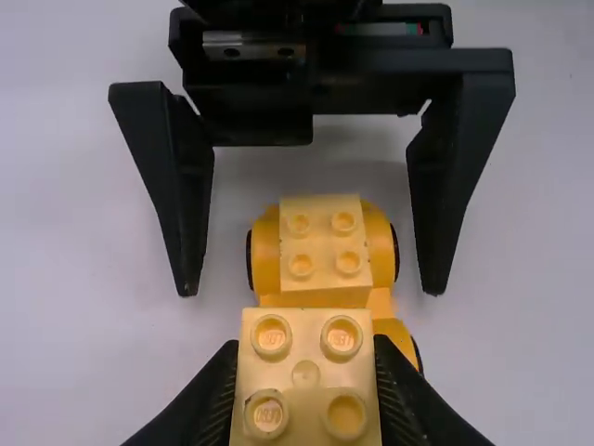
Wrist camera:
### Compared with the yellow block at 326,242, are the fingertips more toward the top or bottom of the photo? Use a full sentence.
The fingertips are closer to the bottom edge than the yellow block at 326,242.

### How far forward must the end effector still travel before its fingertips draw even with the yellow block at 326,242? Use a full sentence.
Along the gripper's pointing direction, the yellow block at 326,242 lies ahead of the fingertips by 4.5 cm.

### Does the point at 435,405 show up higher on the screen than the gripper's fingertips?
No.

